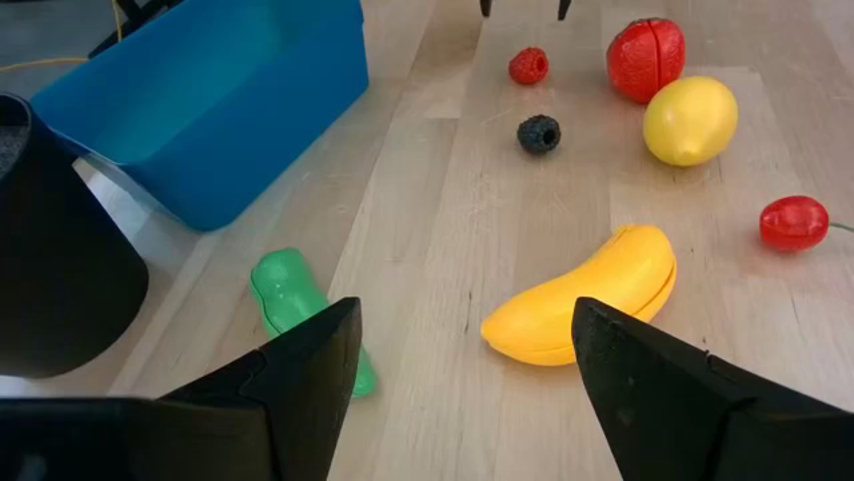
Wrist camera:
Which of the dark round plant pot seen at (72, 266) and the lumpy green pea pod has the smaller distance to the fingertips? the lumpy green pea pod
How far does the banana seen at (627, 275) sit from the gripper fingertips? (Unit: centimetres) 9.1cm
